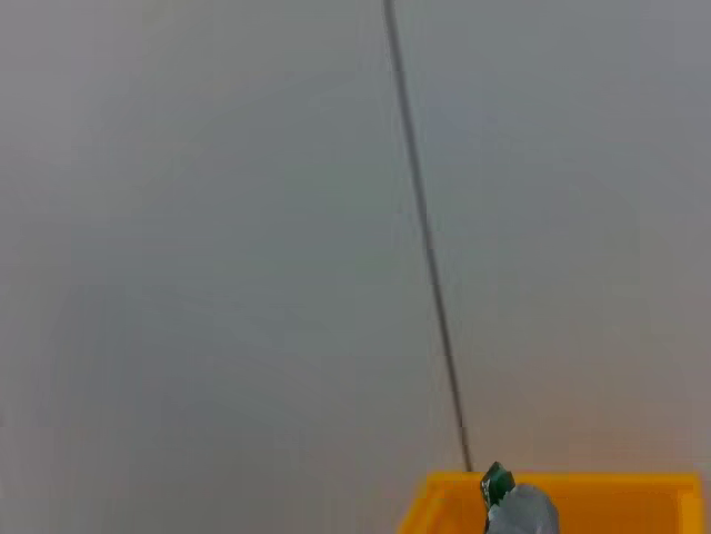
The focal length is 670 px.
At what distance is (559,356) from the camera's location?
0.350m

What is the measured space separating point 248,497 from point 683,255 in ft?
0.995

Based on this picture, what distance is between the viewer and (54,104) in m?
0.417

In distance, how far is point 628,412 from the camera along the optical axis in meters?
0.346

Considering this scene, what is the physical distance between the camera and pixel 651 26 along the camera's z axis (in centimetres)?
29.8

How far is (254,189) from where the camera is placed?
38.4 centimetres

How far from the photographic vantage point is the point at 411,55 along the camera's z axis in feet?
1.102

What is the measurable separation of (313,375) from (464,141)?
16.5 centimetres

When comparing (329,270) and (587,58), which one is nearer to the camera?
(587,58)

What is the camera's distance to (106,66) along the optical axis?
0.397 m

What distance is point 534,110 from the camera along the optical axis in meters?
0.323

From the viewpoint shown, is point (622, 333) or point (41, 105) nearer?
point (622, 333)

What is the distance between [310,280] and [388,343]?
5.7 cm

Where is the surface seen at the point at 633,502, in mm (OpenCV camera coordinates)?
(130, 112, 326)

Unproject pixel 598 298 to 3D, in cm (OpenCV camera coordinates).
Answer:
(11.7, 1.5, 33.6)

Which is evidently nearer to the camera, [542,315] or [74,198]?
[542,315]

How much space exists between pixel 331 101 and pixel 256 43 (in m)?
0.052
